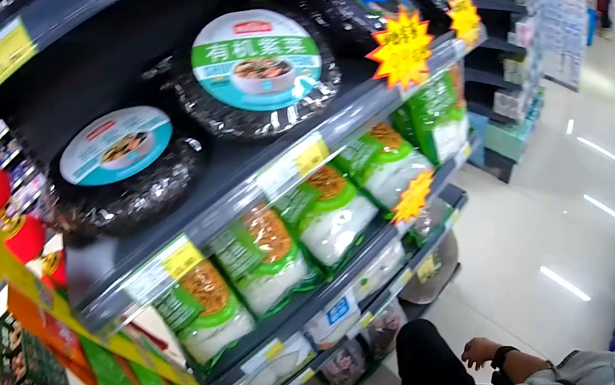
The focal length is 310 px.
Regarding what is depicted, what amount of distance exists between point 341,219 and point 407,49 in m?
0.319

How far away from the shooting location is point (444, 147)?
661 mm

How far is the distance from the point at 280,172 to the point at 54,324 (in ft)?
0.913

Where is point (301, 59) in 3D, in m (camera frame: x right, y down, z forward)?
(-0.005, -0.157, 0.347)

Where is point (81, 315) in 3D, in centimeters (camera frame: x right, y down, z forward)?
(-22.7, 12.2, 23.8)

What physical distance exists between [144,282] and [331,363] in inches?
29.23

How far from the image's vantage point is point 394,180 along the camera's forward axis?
2.072 ft

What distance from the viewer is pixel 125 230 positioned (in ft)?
1.013

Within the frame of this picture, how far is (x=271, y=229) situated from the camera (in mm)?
511

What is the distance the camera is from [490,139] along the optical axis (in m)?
1.552

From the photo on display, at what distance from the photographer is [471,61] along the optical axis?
1.363 meters

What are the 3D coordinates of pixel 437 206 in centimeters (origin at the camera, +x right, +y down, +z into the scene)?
(37.0, 3.4, 83.4)

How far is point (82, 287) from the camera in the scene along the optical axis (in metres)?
0.264

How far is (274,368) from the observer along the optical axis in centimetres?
60.9

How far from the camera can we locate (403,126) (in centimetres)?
70.8
